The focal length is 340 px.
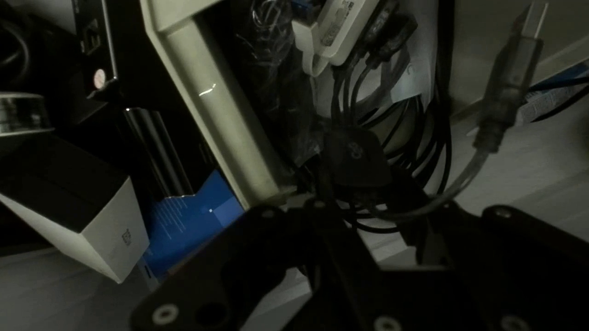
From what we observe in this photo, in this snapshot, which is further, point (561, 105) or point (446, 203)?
point (561, 105)

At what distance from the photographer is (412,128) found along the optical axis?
0.374 m

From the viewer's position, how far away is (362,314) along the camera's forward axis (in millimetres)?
68

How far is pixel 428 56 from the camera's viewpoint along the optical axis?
1.018ft

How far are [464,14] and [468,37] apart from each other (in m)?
0.021

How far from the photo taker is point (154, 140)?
9.66 inches

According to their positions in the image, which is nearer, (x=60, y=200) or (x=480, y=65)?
(x=60, y=200)

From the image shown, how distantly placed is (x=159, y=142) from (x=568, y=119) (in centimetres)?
41.5

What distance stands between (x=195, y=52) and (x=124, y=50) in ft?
0.214

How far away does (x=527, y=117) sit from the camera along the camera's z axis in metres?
0.343

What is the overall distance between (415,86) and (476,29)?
7.1cm

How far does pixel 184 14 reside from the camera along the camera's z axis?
129 millimetres

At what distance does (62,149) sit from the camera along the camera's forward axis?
20.9 cm

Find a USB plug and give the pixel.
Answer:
[513, 83]

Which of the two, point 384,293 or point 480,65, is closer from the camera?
point 384,293

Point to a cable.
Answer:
(447, 147)

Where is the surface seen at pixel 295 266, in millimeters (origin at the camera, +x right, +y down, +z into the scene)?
(0, 38, 127)

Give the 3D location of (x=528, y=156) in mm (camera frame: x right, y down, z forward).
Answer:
(267, -11, 388)

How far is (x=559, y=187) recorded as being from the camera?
1.338 ft
